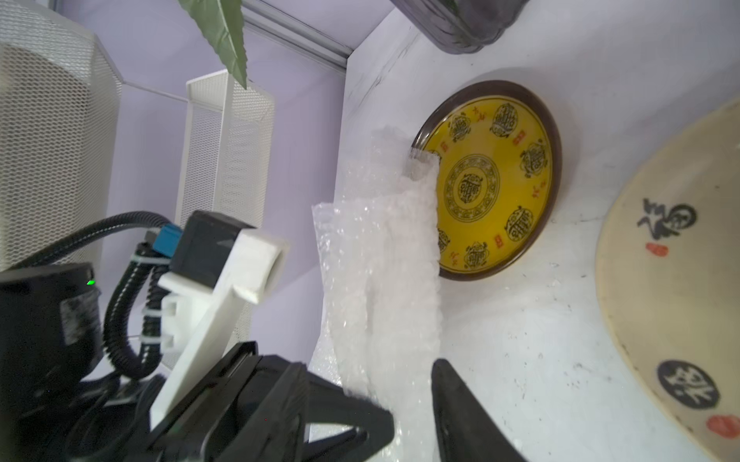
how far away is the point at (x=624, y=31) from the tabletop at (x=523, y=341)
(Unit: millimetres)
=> 192
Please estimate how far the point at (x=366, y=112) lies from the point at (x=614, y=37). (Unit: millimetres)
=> 321
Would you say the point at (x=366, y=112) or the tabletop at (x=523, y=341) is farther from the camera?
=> point at (x=366, y=112)
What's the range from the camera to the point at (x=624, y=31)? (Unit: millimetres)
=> 158
